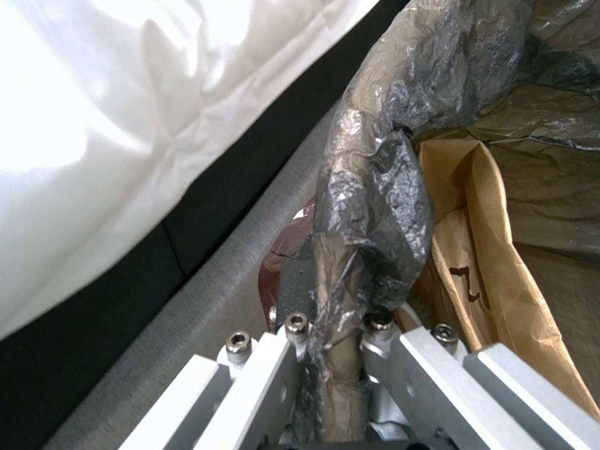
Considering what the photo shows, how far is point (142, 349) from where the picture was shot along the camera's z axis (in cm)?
37.1

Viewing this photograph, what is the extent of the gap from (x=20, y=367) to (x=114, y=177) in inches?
6.44

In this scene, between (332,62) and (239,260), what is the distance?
295 mm

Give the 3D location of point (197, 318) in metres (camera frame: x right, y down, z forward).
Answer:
(-0.137, 0.092, 0.414)

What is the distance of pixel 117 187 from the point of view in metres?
0.232

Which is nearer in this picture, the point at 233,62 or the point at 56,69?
the point at 56,69

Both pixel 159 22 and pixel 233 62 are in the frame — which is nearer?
pixel 159 22

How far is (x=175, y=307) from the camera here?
400 millimetres

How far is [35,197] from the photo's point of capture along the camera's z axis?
0.612ft

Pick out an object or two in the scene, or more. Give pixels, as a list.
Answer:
- black liner (375, 207)

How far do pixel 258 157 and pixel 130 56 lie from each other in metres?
0.238

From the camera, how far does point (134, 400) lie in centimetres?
36.0

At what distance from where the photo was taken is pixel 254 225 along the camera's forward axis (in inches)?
19.17

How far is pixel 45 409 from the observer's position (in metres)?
0.297

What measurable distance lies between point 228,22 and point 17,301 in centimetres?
22.9

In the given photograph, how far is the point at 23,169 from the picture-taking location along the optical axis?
18.0 centimetres

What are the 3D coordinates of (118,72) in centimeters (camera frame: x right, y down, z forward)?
(-12.7, -8.2, 21.3)

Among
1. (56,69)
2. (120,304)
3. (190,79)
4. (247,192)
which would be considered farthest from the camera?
(247,192)
